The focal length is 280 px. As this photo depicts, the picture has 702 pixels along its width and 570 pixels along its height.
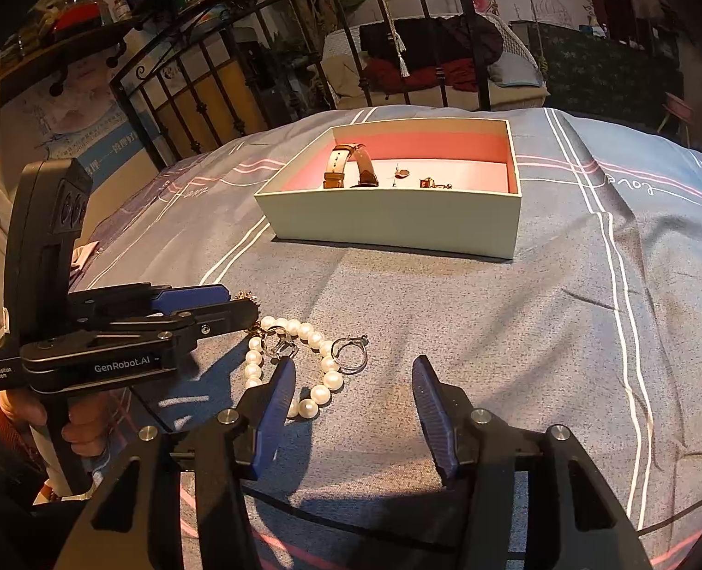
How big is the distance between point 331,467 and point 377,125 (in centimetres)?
30.5

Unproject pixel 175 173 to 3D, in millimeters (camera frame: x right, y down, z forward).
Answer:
(-488, -313, 638)

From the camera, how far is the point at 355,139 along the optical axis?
0.30m

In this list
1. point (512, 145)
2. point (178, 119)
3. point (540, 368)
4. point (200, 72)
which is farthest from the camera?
point (178, 119)

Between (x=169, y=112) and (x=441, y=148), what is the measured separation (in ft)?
3.55

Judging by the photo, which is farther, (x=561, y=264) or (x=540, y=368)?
(x=561, y=264)

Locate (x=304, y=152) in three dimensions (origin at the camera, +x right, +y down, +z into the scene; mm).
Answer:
(-47, -135, 265)

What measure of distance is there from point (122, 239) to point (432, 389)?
1.995ft

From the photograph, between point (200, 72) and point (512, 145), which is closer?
point (512, 145)

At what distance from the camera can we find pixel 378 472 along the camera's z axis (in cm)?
9.7

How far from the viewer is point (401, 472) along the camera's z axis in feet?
0.30

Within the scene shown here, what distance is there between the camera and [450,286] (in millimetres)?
161

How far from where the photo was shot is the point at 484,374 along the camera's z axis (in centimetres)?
11.5

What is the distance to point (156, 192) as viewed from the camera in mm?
577

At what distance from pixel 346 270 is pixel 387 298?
0.04 meters

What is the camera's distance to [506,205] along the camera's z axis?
0.451 feet

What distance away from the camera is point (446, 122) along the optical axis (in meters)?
0.24

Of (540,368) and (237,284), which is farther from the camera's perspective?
(237,284)

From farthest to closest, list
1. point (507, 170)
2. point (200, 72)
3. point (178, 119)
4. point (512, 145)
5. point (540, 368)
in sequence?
point (178, 119), point (200, 72), point (507, 170), point (512, 145), point (540, 368)

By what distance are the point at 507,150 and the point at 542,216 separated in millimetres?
89

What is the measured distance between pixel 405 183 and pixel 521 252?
0.13m

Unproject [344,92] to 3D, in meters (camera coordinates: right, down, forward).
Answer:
(-0.036, -0.994, 1.218)

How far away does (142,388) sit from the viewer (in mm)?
152
